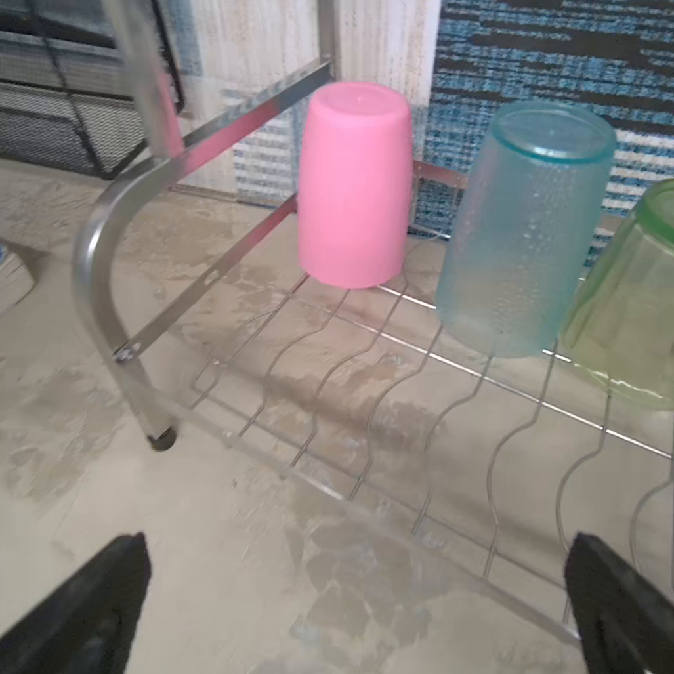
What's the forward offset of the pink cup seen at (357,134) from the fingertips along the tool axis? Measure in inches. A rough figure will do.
8

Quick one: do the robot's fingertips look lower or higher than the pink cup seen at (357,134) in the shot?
lower

